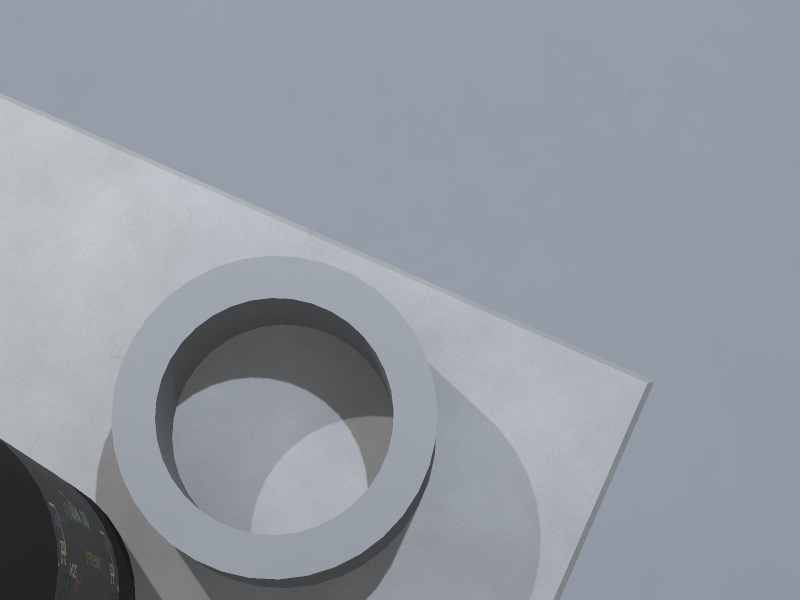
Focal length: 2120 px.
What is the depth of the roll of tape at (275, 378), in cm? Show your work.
Physical size ≈ 10.6 cm
Edge pixels: (264, 586), (283, 256)
Size in pixels = √((283 − 264)² + (586 − 256)²) = 331 px
Depth = focal length × physical size ÷ size in pixels = 2120 × 10.6 ÷ 331 = 67.9 cm
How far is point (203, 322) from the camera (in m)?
0.680
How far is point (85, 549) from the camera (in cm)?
61.0
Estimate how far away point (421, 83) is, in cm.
139.6
